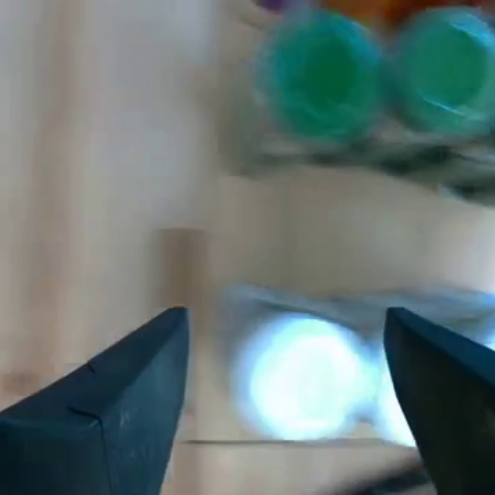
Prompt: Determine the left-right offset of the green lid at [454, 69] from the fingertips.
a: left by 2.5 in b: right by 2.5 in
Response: b

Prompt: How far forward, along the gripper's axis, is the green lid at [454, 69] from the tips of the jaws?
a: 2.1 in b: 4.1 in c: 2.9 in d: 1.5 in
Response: c

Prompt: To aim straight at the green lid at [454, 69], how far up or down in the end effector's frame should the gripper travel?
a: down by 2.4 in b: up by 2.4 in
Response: b

